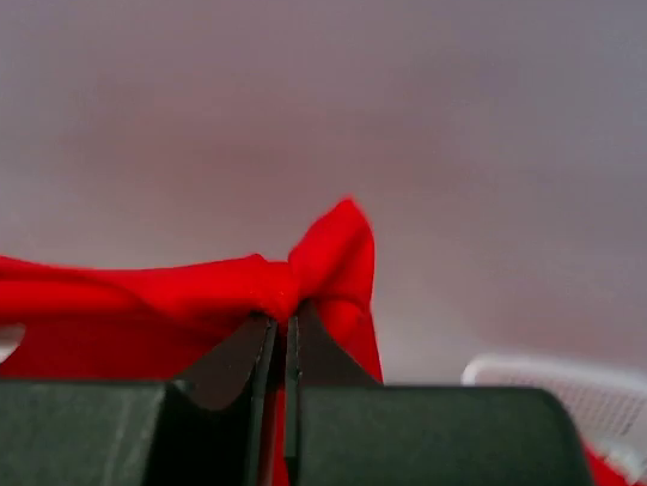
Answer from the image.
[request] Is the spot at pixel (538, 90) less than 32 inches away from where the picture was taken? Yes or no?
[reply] yes
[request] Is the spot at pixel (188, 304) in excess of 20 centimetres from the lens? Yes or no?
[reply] no
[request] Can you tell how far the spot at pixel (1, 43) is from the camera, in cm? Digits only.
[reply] 38.2
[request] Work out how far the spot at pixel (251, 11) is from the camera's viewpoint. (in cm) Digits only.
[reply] 33.2
